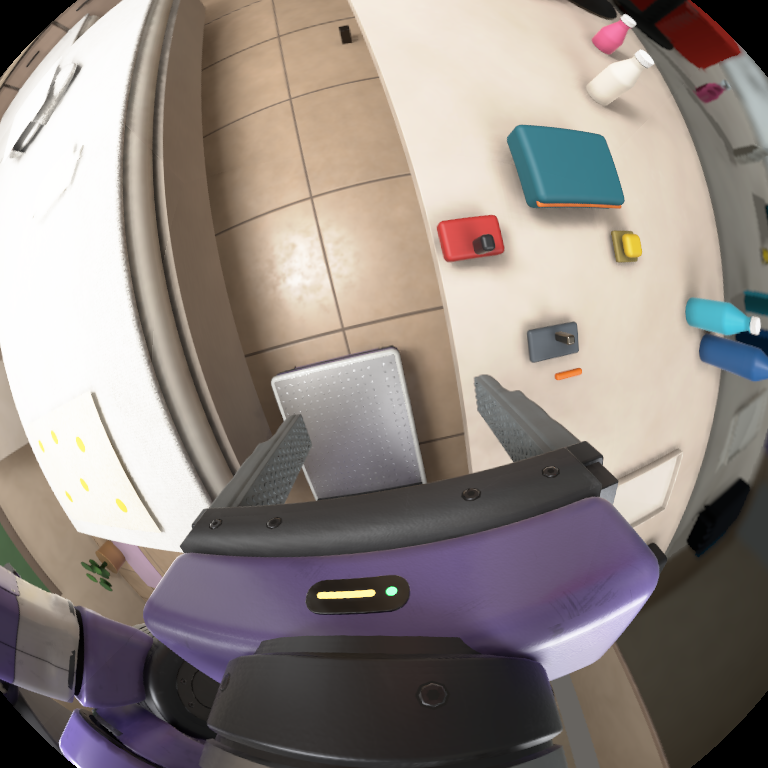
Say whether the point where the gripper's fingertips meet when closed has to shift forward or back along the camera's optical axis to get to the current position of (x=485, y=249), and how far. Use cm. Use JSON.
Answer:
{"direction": "forward", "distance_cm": 13.4}

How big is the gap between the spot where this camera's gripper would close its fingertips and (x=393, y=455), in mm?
1042

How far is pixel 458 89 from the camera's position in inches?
12.38

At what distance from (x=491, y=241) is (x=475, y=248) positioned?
0.113 ft

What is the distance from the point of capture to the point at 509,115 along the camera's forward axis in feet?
1.071

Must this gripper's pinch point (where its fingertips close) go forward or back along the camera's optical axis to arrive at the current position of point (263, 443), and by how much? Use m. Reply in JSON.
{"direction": "back", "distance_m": 0.036}

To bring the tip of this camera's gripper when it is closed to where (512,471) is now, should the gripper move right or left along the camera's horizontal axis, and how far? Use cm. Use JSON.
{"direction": "right", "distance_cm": 2.9}

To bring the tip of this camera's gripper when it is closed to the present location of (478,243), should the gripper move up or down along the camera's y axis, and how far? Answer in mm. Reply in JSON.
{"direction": "up", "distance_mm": 194}

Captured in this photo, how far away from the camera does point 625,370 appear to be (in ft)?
1.498

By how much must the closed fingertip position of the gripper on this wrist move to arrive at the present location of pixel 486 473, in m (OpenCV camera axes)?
(0.022, 0.004, -0.115)

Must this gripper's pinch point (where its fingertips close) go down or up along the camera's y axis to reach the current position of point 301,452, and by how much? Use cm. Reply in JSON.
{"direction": "down", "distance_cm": 2.3}

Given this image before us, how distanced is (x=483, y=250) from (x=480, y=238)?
0.61 inches

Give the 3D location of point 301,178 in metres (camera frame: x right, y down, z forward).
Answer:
(-0.355, -0.885, 1.030)

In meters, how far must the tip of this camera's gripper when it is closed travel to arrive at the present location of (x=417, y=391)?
1.131

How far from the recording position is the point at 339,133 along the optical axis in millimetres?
962

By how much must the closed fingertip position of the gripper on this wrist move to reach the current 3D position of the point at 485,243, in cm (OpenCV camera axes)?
(11.9, -18.7, 13.0)

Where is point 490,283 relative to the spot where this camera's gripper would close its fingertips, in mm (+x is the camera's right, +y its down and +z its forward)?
(162, -174, 236)

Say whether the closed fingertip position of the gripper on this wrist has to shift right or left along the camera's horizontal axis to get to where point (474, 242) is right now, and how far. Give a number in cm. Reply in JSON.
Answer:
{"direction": "right", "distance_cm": 11.4}

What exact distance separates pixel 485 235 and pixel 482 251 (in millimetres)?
22

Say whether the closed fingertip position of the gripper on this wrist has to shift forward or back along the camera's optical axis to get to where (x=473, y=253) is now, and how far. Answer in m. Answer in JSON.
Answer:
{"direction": "forward", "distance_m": 0.183}
